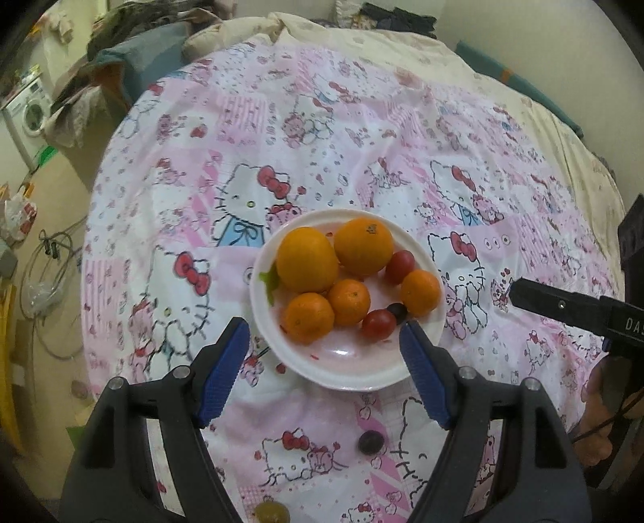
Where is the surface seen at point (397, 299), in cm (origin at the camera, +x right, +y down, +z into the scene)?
(8.0, 4.5, 26.0)

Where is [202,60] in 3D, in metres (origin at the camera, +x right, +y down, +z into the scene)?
(-0.245, -0.400, 0.338)

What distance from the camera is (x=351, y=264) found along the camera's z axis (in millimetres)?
248

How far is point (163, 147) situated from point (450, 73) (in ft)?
3.598

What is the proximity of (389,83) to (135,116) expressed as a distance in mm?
599

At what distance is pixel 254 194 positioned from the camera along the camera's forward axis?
28.8 cm

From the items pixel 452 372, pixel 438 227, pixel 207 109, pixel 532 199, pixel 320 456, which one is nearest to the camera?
pixel 452 372

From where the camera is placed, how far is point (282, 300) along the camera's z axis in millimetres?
234

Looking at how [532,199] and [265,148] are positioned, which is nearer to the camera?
[265,148]

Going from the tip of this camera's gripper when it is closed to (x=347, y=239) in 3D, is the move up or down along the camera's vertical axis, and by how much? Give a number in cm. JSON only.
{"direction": "up", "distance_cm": 5.3}

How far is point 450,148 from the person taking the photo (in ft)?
1.306

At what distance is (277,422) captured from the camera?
177 millimetres

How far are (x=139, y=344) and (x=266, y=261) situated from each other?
153 mm

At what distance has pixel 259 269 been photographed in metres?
0.232

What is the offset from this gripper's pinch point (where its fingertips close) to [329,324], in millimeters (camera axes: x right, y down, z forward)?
(5, 22, 76)

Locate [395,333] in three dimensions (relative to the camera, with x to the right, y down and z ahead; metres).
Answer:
(0.073, 0.077, 0.238)

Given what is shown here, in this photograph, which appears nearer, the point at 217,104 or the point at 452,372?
the point at 452,372

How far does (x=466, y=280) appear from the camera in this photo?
0.272 meters

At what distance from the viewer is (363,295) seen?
221mm

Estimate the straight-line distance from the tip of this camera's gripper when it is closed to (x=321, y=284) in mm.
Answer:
90

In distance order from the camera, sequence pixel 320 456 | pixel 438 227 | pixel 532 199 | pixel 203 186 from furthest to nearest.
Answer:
pixel 532 199 → pixel 438 227 → pixel 203 186 → pixel 320 456

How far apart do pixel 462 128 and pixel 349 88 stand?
0.282 meters

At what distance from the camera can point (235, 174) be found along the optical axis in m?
0.301

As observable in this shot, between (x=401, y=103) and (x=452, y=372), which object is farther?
(x=401, y=103)

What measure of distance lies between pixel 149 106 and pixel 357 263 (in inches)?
15.25

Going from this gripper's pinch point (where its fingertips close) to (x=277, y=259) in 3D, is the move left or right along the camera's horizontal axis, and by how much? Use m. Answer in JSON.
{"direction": "left", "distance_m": 0.041}

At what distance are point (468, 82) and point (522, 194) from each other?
28.16 inches
